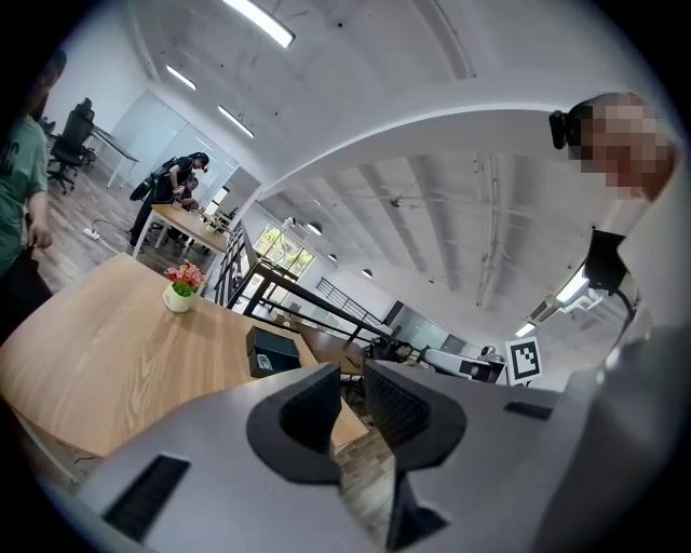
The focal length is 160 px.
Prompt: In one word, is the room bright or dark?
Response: Bright

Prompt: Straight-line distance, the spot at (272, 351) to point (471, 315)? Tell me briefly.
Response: Straight line: 6.30 meters.

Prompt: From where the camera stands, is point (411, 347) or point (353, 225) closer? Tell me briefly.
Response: Point (411, 347), I think.

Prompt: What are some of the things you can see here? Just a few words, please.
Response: Wooden tables, potted flowers, people, office chair, black railing, ceiling lights

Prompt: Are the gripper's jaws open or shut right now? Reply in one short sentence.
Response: The gripper's jaws are open, with a gap between them.

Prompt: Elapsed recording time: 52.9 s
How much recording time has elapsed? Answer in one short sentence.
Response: The elapsed recording time is 52.9 s.

